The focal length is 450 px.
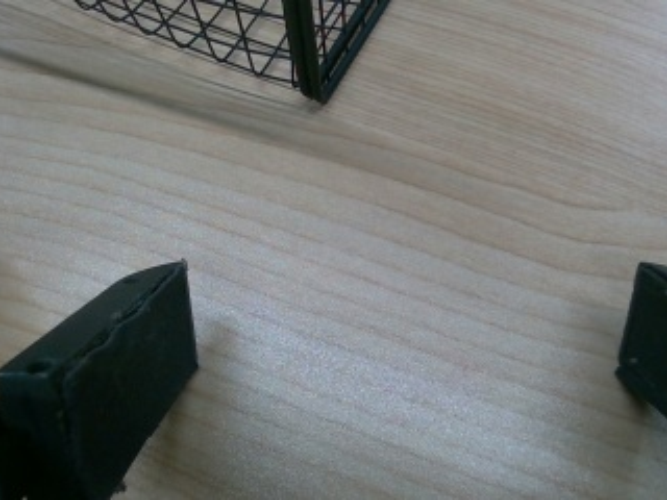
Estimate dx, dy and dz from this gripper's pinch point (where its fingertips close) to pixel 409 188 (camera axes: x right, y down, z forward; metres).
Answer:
(0.002, -0.022, 0.004)

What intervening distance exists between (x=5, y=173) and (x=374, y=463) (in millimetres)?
120

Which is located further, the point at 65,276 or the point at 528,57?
the point at 528,57

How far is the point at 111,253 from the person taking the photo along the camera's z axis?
0.113 m

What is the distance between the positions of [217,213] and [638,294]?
94mm

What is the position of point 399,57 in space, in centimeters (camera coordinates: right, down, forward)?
(2.0, -5.9, 13.8)

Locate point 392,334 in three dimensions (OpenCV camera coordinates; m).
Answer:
(0.013, 0.018, 0.099)

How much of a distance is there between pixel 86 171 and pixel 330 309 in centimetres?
7.7

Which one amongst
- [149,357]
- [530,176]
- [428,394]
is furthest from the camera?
[530,176]

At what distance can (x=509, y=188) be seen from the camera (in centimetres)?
11.4

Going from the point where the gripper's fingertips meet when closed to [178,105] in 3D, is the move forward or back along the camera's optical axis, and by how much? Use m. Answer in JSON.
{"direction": "forward", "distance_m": 0.023}

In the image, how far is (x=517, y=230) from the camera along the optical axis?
0.108 meters

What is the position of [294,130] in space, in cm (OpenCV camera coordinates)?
(-1.0, -3.3, 12.7)

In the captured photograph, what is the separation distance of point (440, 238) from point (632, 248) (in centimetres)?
4.6

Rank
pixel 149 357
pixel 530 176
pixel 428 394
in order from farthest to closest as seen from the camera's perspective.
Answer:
1. pixel 530 176
2. pixel 428 394
3. pixel 149 357

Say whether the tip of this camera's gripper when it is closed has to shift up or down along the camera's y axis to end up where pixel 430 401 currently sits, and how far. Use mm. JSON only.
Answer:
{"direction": "down", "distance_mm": 25}

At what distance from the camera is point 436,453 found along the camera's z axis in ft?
0.286

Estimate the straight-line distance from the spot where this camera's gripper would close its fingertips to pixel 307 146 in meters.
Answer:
0.044

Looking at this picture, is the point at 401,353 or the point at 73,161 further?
the point at 73,161

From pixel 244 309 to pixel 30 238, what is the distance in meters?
0.058

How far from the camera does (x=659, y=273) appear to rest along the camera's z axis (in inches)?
2.85

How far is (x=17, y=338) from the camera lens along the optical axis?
0.105 meters

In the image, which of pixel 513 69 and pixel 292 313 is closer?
pixel 292 313

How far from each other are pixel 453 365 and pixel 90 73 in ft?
0.443

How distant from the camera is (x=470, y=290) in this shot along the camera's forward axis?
0.102 meters

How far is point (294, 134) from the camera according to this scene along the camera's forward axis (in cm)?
12.6

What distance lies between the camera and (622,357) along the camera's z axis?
89 mm
